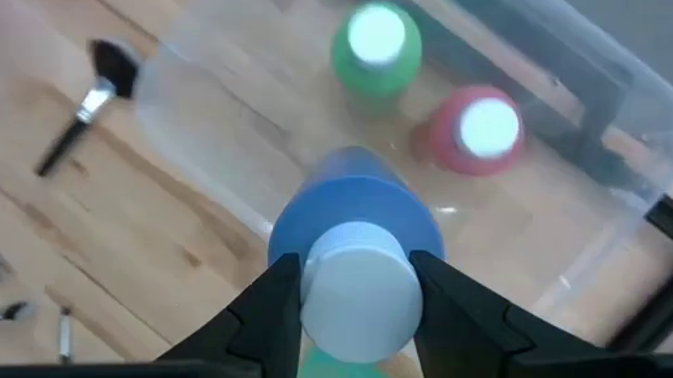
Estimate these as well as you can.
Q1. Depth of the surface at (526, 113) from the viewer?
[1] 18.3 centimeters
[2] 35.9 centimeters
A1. 2

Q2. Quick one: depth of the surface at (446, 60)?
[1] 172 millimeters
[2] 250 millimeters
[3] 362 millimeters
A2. 3

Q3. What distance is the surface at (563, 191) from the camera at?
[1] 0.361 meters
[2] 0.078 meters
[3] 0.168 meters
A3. 1

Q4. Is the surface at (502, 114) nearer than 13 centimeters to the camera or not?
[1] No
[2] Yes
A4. 1

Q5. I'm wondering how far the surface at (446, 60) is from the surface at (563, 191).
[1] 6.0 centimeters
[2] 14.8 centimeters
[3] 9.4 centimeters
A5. 2

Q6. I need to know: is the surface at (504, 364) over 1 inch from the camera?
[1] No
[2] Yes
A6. 2

